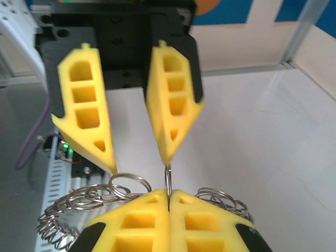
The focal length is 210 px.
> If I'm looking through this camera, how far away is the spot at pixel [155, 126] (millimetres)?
Somewhere near 127 millimetres.
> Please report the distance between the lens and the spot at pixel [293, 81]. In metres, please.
Roughly 0.717 metres.
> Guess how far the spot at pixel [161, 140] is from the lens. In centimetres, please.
11.6 centimetres from the camera.
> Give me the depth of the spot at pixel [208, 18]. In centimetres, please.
Close to 65.9 centimetres.
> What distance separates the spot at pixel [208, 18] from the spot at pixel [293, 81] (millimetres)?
Roughly 367 millimetres.
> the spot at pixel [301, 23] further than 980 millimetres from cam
No
